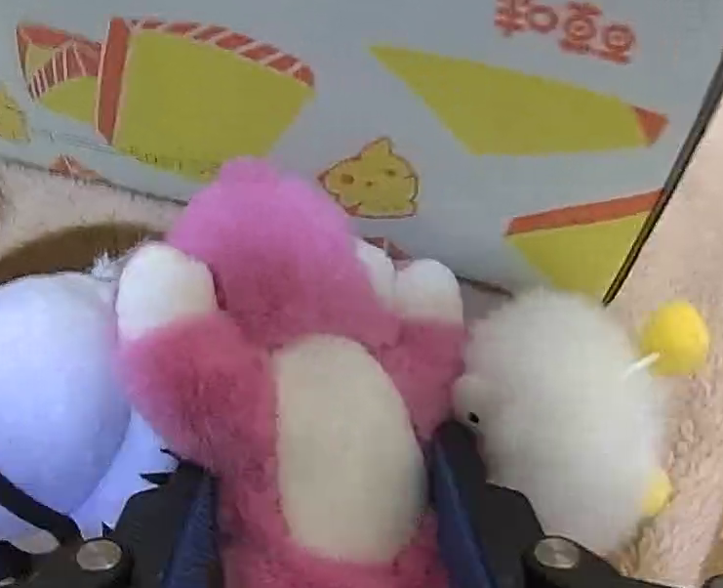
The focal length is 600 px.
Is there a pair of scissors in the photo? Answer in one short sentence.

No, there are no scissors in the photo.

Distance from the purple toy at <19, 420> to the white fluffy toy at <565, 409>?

I get 10.6 cm.

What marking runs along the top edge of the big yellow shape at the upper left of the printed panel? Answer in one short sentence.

It has a band of slanted red and white stripes.

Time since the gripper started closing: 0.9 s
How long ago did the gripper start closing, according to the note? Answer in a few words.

0.9 s ago

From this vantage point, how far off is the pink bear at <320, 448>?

Maybe 9.7 cm.

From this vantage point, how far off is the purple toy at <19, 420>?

The purple toy at <19, 420> sits about 10.6 cm away.

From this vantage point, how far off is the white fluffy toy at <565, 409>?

Approximately 10.5 cm.

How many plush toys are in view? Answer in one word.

Three

